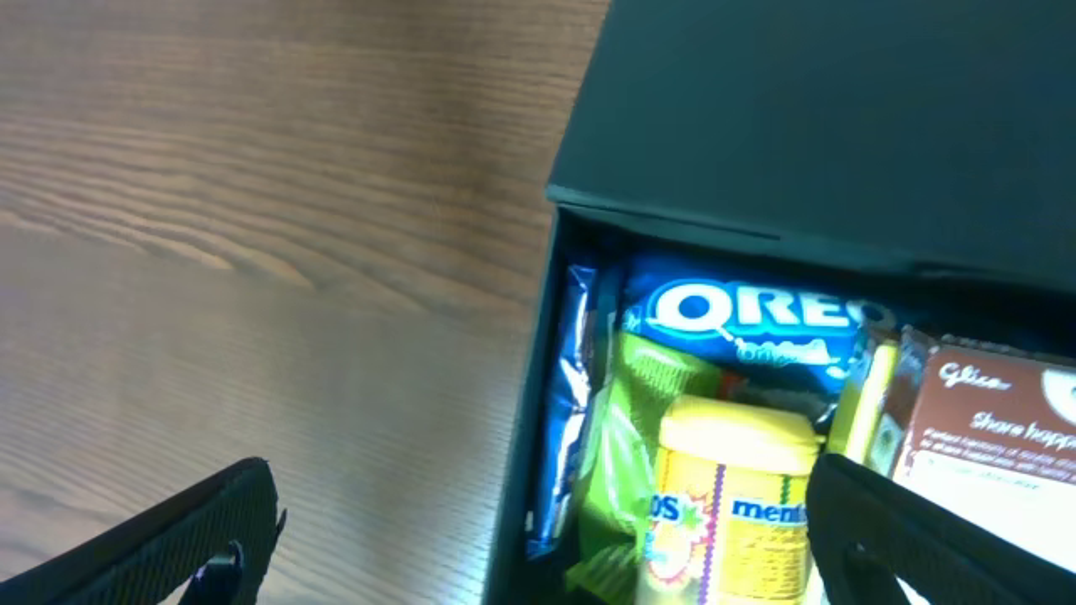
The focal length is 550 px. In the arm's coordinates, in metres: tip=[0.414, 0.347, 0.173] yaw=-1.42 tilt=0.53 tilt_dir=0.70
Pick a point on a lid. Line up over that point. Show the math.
Lid: pixel (757, 437)
Where the gripper would land: (632, 388)
Gap right in the picture: about 0.046 m
Gap up in the picture: about -0.010 m
Picture right, in the arm's axes = (cos(yaw), sin(yaw)) = (cos(-1.42), sin(-1.42)) = (0.150, -0.989)
Picture up, in the arm's axes = (-sin(yaw), cos(yaw)) = (0.989, 0.150)
Move = gap right * picture right + gap up * picture up = 0.046 * (0.150, -0.989) + (-0.010) * (0.989, 0.150) = (-0.003, -0.047) m
New position = tip + move = (0.414, 0.347) + (-0.003, -0.047) = (0.411, 0.300) m
Length of the move = sqrt((-0.003)^2 + (-0.047)^2) = 0.047 m
Lined up already (within 0.02 m)? 0.047 >= 0.02, so no
